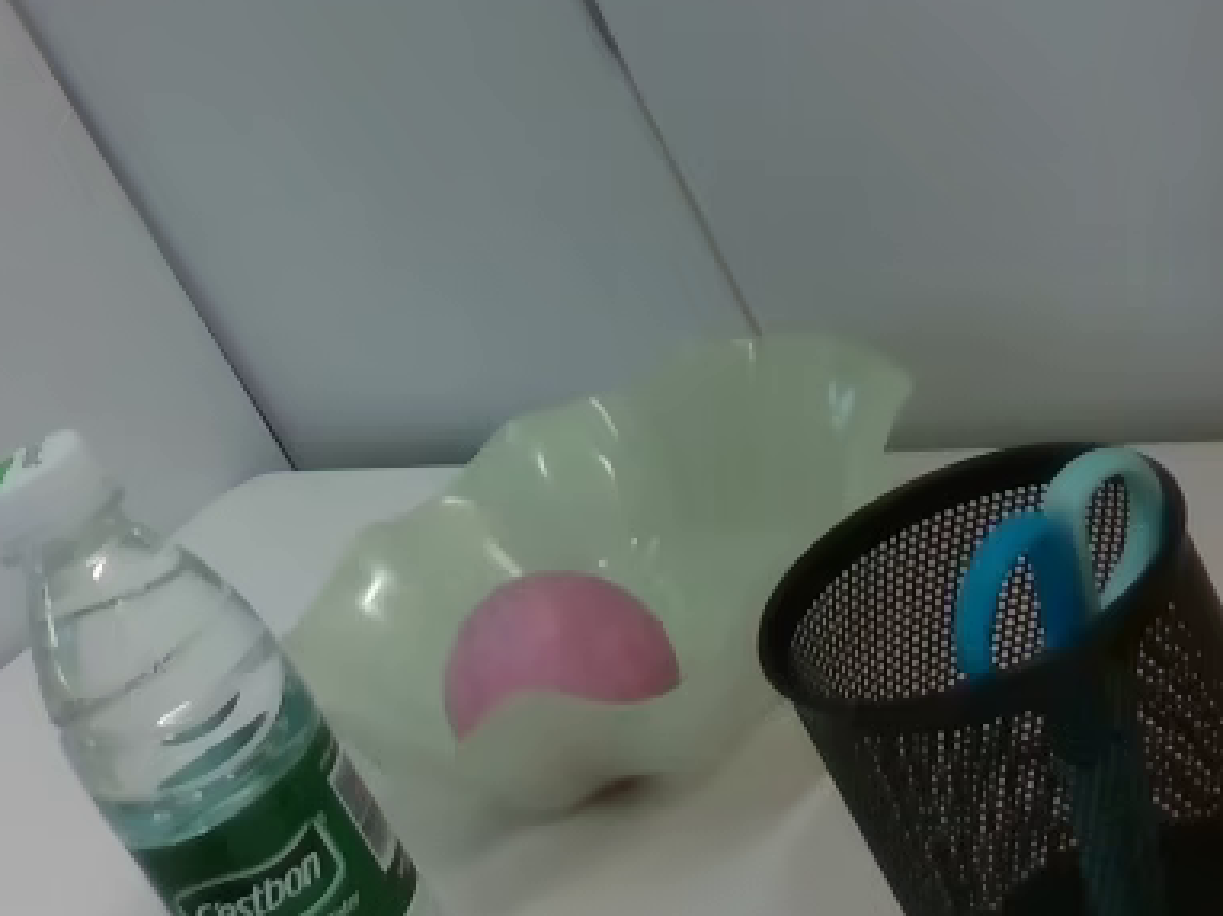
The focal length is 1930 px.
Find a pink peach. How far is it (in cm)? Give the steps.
Position in the image: (555, 664)
Edges: (447, 669), (660, 622)
Size in the image = √((660 - 447)² + (669 - 622)²) = 218 px
True size ≈ 6.2 cm
Depth = focal length · true size / size in the image = 1930 · 6.2 / 218 = 54.9 cm
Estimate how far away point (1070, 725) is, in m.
0.33
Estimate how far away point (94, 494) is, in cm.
46.4
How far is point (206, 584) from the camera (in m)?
0.48
